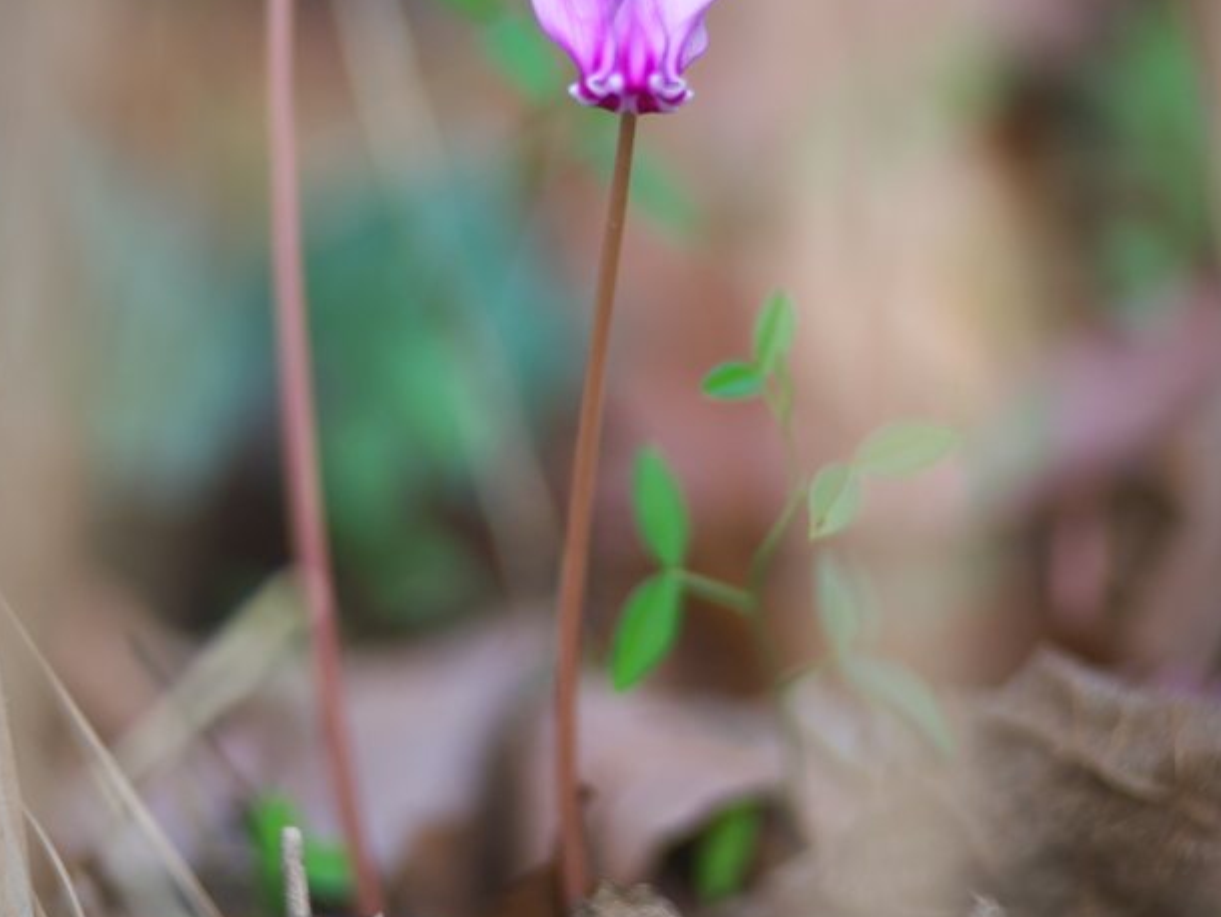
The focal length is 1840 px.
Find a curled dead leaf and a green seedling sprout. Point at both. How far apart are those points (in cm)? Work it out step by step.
Curled dead leaf: at (1151, 839), depth ≈ 15.2 cm
Green seedling sprout: at (749, 599), depth ≈ 15.4 cm
Gap in the image plane ≈ 3.9 cm
Depth gap = 15.4 - 15.2 = 0.2 cm
Straight-line distance = √(gap in the image plane² + depth gap²) = √(3.9² + 0.2²) = 3.9 cm
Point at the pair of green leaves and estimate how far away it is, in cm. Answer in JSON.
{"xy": [663, 585], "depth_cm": 15.1}
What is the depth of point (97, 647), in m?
0.225
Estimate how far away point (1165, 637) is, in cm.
20.7
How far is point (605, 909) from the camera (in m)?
0.142
